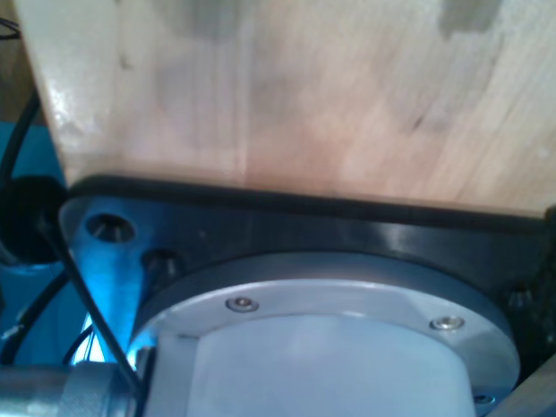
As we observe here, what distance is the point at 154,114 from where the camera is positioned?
0.109 metres

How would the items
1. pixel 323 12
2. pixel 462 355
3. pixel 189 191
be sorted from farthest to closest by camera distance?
pixel 462 355
pixel 189 191
pixel 323 12

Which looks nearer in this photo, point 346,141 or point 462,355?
point 346,141

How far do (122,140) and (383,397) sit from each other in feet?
0.270

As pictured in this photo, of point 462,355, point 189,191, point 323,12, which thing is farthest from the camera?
point 462,355

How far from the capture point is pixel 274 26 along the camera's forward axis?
9.3cm

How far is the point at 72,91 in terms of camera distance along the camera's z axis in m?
0.107

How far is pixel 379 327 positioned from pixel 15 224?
0.093 m

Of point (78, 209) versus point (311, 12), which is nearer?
point (311, 12)

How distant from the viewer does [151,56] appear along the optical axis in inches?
3.89

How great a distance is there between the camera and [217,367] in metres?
0.137

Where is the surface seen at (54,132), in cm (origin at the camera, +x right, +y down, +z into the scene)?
(-4.7, -1.6, 11.5)

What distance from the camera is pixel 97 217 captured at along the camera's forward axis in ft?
0.420

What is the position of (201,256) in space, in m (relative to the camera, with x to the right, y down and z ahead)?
(-0.019, 0.012, 0.137)

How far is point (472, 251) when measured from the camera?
0.130m

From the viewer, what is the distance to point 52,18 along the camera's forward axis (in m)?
0.095

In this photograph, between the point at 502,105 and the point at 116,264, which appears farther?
the point at 116,264

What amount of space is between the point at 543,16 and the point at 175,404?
117 mm

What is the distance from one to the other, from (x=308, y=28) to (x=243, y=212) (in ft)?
0.148

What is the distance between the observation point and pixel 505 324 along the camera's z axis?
0.148m

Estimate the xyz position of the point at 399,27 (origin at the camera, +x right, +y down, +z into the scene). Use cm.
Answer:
(2.0, -3.0, 9.2)

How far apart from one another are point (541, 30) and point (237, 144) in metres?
0.059

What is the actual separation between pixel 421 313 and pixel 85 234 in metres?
0.087
